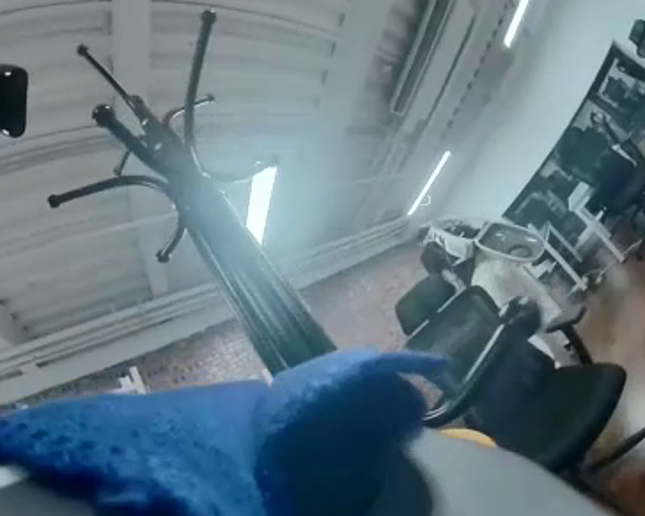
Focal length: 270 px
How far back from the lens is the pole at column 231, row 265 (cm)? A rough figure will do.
23
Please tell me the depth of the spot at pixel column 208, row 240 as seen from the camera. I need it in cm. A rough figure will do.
25
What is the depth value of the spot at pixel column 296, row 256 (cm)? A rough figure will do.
346
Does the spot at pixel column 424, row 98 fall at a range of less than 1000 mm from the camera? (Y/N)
N.
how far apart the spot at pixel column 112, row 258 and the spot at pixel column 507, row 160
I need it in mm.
5701
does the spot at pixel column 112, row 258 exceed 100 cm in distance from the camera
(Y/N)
Y.
